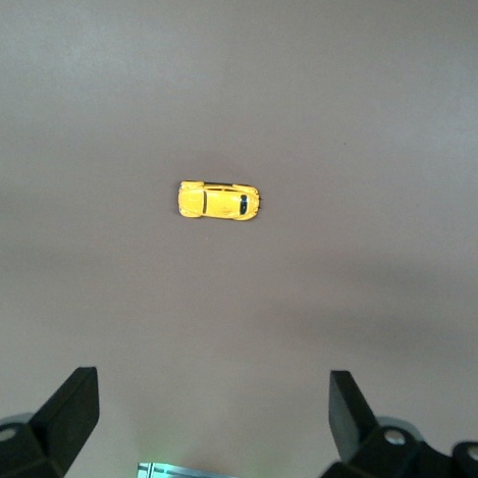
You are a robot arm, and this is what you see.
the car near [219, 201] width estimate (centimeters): 4
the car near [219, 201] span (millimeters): 106
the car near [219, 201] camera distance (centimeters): 50
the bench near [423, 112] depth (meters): 0.50
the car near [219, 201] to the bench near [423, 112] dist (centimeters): 28
